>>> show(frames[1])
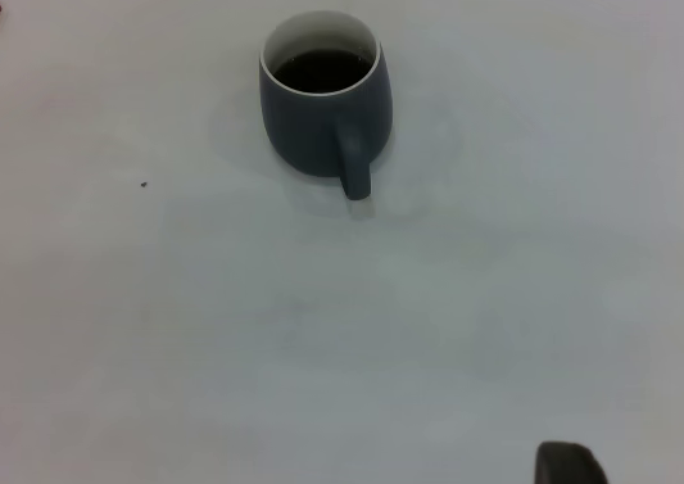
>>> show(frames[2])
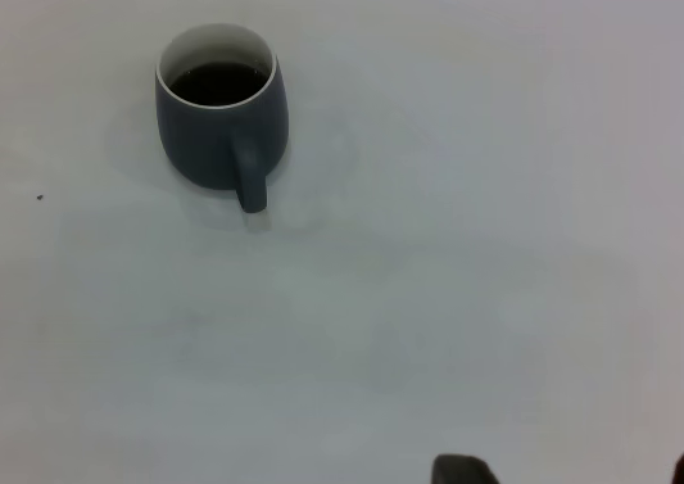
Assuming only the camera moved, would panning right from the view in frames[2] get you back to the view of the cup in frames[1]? No.
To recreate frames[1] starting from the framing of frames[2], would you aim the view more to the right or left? Left.
